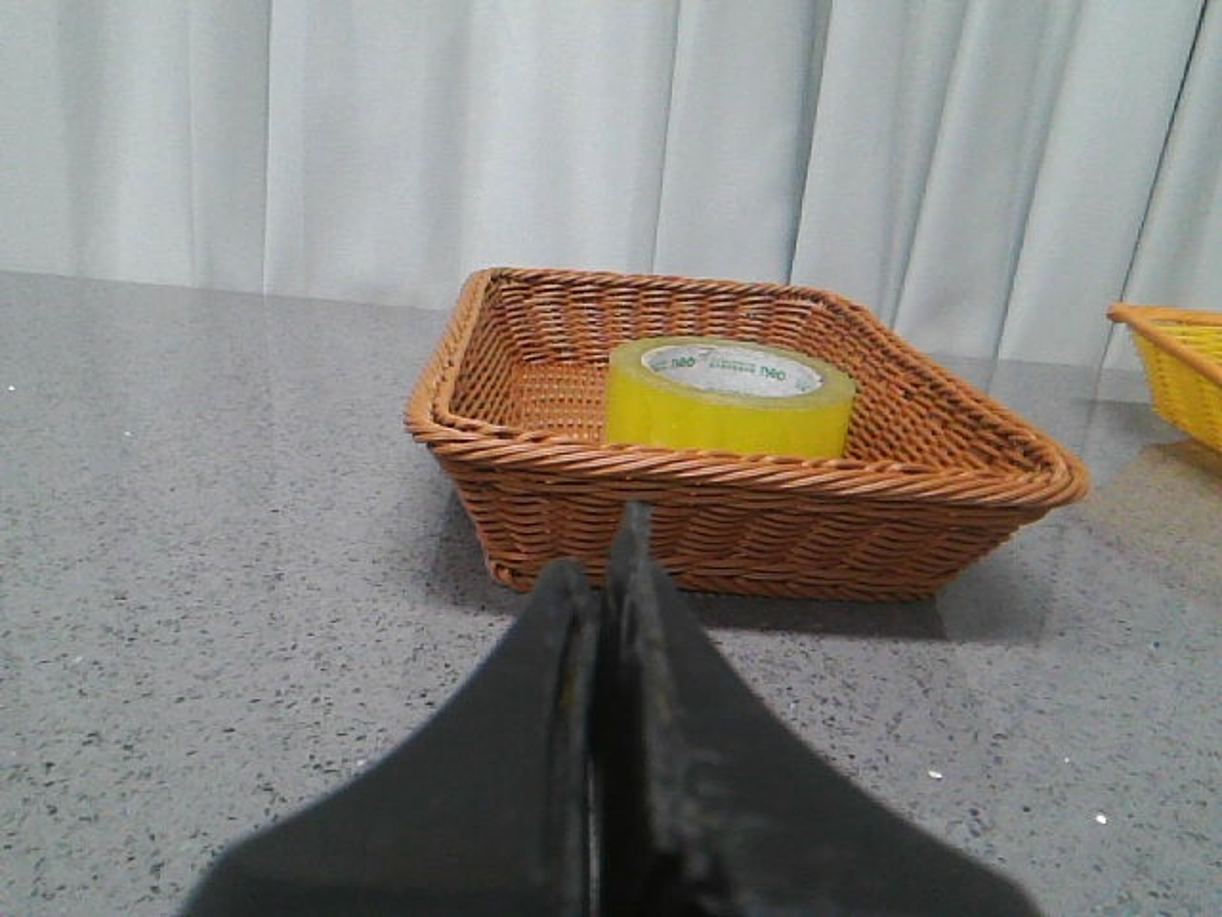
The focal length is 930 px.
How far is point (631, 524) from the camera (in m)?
0.134
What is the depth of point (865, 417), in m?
0.482
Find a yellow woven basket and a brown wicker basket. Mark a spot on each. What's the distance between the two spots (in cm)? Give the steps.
Yellow woven basket: at (1177, 342), depth ≈ 57.2 cm
Brown wicker basket: at (944, 472), depth ≈ 31.3 cm
Offset in the image plane ≈ 24.0 cm
Depth offset = 57.2 − 31.3 = 25.9 cm
Total distance = √(offset in the image plane² + depth offset²) = √(24.0² + 25.9²) = 35.3 cm
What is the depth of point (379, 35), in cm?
71.0
